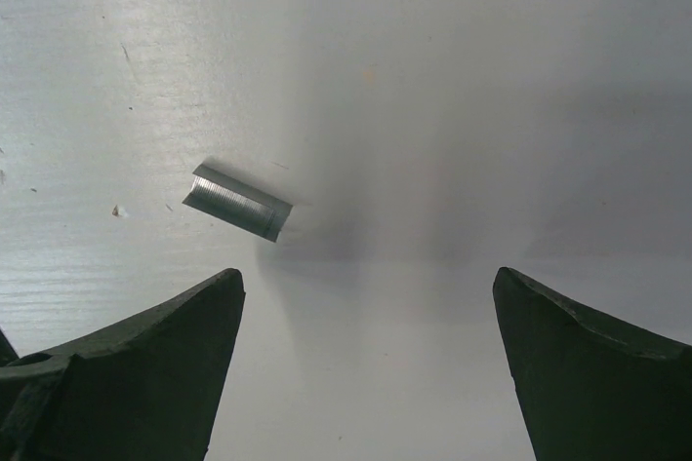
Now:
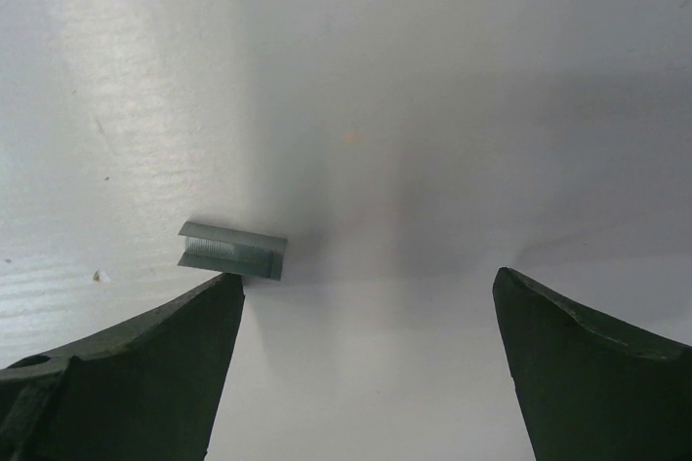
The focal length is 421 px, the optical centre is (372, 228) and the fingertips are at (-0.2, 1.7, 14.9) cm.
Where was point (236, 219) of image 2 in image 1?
[252, 161]
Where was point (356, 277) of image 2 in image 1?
[371, 255]
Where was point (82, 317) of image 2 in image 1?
[101, 254]
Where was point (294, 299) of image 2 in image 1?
[308, 275]
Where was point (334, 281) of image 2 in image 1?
[347, 257]
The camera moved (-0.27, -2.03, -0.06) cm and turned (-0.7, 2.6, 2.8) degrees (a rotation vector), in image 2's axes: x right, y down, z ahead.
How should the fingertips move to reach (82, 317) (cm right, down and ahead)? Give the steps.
In image 1: (101, 254)
Lens distortion: small
With the camera's turn undone = (101, 254) rotated by (0.7, -2.6, -2.8) degrees = (75, 264)
Shift in y = 264 − 317 = -53 px
Pixels from centre = 264 − 228 = 36 px
Depth = (focal length × move down − pixels from centre × move ahead) / shift = (421 × (-2.03) − 36 × (-0.06)) / (-53) = (-854.63 − (-2.16)) / (-53) = -852.47 / (-53) = 16.1 cm
Right of the camera ≈ -11.3 cm
Down from the camera ≈ 3.4 cm
Offset = (right, down, depth) − fingertips = (-11.3, 3.4, 16.1) − (-0.2, 1.7, 14.9) = (-11.1, 1.7, 1.2) cm
Between the fingers? no
